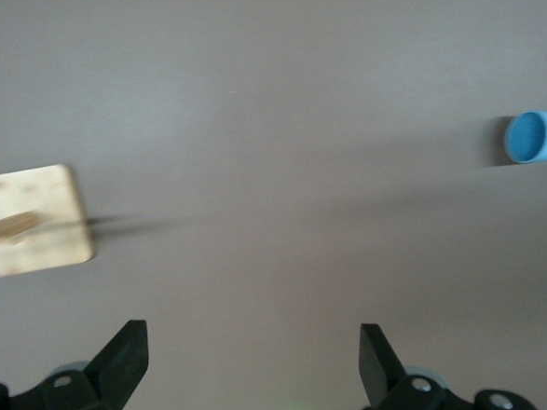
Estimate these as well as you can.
Q1. Which is further into the scene, the spot at pixel (416, 335) or the spot at pixel (185, 68)?
A) the spot at pixel (185, 68)
B) the spot at pixel (416, 335)
A1. B

Q2. Give the depth of the cup located at (540, 135) relative to the camera.
A) 134.7 cm
B) 52.9 cm
C) 33.1 cm
D) 84.4 cm
A2. B

Q3. Distance of the spot at pixel (185, 68) relative to the cup located at (540, 135)?
A) 85.5 cm
B) 53.8 cm
A3. B

Q4. Give the depth of the spot at pixel (290, 38) relative to the camera.
A) 53.8 cm
B) 82.4 cm
A4. A

